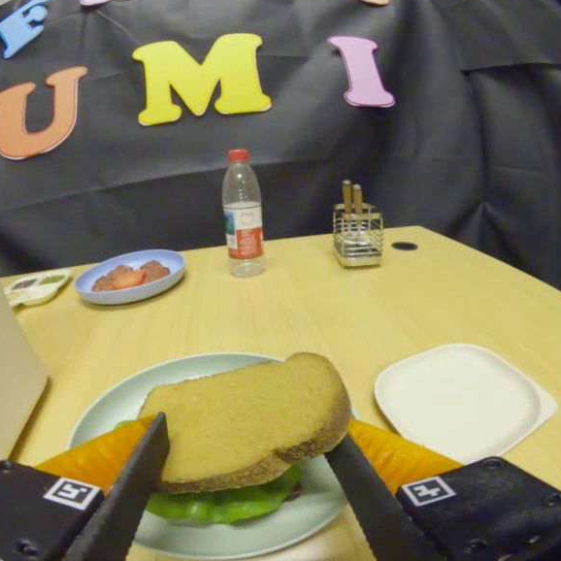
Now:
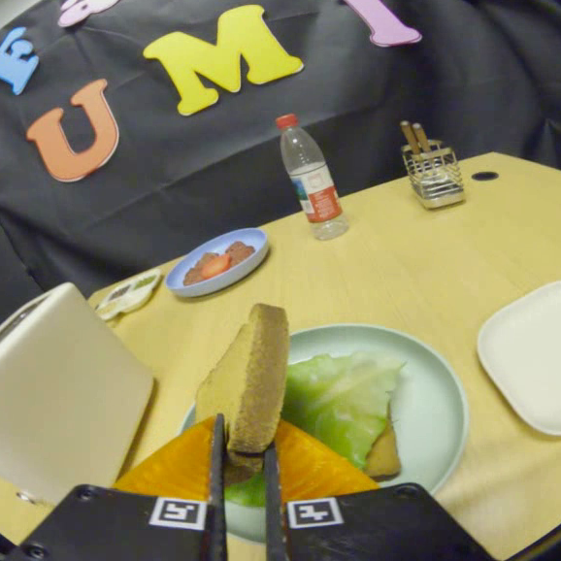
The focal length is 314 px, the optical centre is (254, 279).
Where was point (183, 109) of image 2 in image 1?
[144, 118]
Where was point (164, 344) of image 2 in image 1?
[60, 345]
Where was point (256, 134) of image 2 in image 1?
[202, 161]
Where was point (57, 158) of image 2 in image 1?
[8, 132]
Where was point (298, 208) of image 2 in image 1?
[222, 241]
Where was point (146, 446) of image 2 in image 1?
[34, 440]
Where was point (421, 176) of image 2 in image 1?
[345, 235]
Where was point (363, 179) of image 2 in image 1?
[288, 228]
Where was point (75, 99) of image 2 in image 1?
[50, 79]
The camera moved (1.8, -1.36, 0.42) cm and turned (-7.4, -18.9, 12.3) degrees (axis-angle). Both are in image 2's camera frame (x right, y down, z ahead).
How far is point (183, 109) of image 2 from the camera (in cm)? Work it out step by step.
Same point in image 1: (144, 118)
Lens distortion: too large to triangulate
Depth by eye ≈ 69.3 cm
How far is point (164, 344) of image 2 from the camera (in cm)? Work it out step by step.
Same point in image 1: (60, 345)
Lens distortion: too large to triangulate
Depth by eye ≈ 42.1 cm
